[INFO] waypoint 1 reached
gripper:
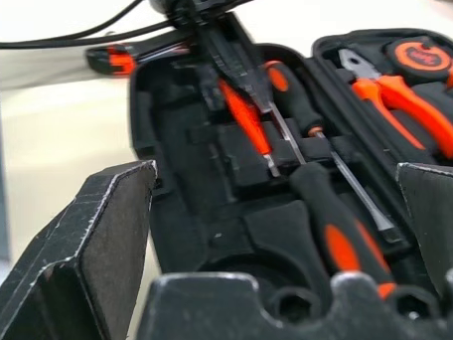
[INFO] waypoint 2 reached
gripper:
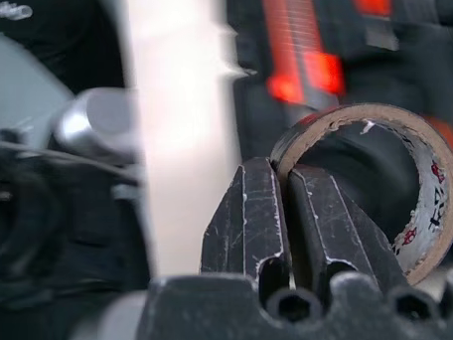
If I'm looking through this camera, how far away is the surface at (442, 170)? Measured from the camera, the surface at (442, 170) is 0.097 meters away.
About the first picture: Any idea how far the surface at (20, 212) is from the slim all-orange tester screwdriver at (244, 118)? distance from the surface at (20, 212) to the slim all-orange tester screwdriver at (244, 118) is roughly 0.148 meters
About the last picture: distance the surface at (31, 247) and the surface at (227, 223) The vector from the surface at (31, 247) to the surface at (227, 223) has a length of 0.306 meters.
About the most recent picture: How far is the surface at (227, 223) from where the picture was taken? Relative to the camera, the surface at (227, 223) sits at a depth of 0.072 meters.
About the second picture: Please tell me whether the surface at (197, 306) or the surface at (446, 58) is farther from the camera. Comparing the surface at (446, 58) and the surface at (197, 306), the more distant object is the surface at (446, 58).
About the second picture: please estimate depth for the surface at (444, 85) The surface at (444, 85) lies at roughly 0.158 meters from the camera.
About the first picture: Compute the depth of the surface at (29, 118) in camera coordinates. In camera coordinates, the surface at (29, 118) has a depth of 0.298 meters.
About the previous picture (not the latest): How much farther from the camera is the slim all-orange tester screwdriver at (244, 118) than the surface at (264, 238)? The front-to-back separation from the surface at (264, 238) back to the slim all-orange tester screwdriver at (244, 118) is 0.060 meters.
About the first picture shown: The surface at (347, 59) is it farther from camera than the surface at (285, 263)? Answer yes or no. yes
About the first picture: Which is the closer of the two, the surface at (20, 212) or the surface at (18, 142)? From the camera's viewpoint, the closer of the surface at (20, 212) and the surface at (18, 142) is the surface at (20, 212).
